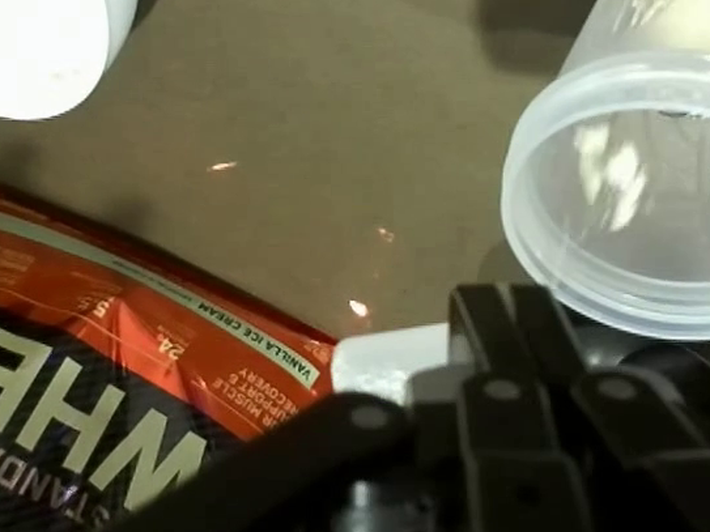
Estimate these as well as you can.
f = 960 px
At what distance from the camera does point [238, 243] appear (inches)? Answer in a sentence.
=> The distance between the camera and point [238, 243] comes out to 22.2 inches.
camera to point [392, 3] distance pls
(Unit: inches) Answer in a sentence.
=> In camera coordinates, point [392, 3] has a depth of 15.8 inches.
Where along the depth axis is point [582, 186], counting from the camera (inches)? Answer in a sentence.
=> Relative to the camera, point [582, 186] sits at a depth of 11.5 inches.
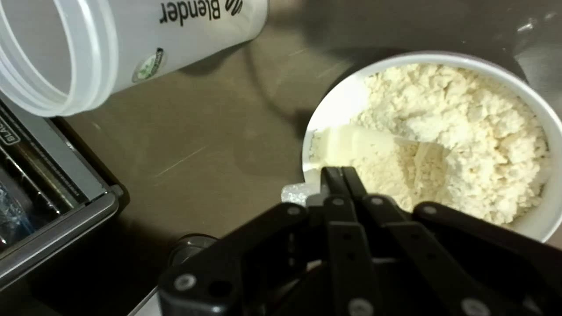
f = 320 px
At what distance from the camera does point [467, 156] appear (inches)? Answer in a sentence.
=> The distance between the camera and point [467, 156] comes out to 7.7 inches.
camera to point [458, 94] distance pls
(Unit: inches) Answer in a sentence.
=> In camera coordinates, point [458, 94] has a depth of 7.7 inches.
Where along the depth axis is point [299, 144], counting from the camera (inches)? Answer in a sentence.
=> Relative to the camera, point [299, 144] sits at a depth of 12.9 inches.
